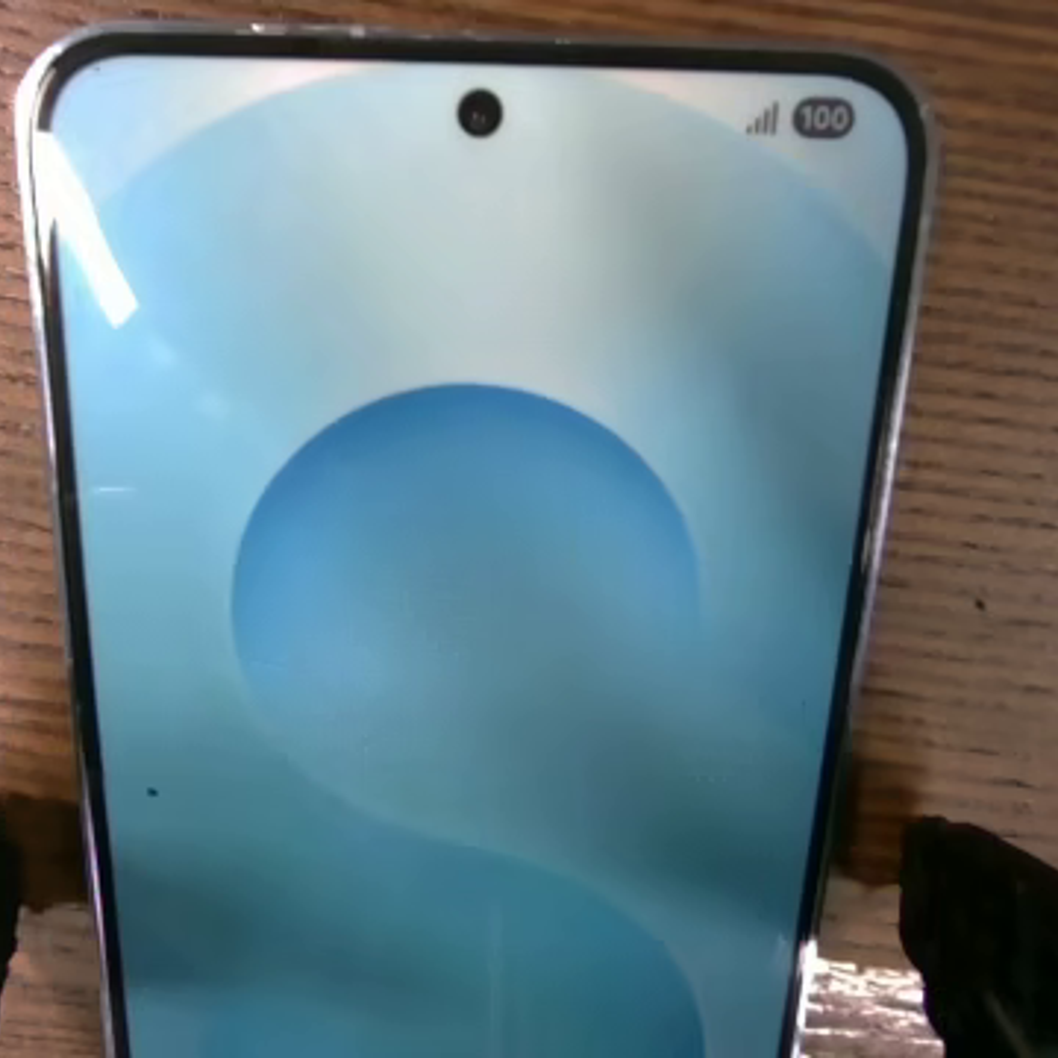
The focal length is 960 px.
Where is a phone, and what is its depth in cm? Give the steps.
Location: (471, 289)
Endpoints: (60, 540), (877, 540)
Span in the image = 877 - 60 = 817 px
Actual span ≈ 7.3 cm
Depth = focal length × actual span / span in the image = 960 × 7.3 / 817 = 8.6 cm
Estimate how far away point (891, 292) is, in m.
0.08
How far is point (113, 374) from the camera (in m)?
0.08
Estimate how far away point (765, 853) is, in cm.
9.4
